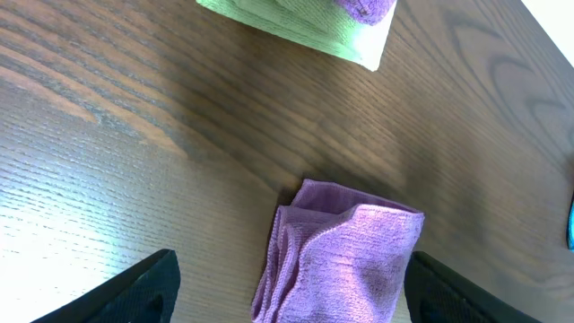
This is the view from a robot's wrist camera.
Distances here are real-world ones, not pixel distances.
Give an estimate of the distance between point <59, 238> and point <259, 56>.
18.7cm.
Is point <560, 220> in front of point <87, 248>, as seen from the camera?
No.
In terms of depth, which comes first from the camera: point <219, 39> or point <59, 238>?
Point <59, 238>.
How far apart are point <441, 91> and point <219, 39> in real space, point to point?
25.0cm.
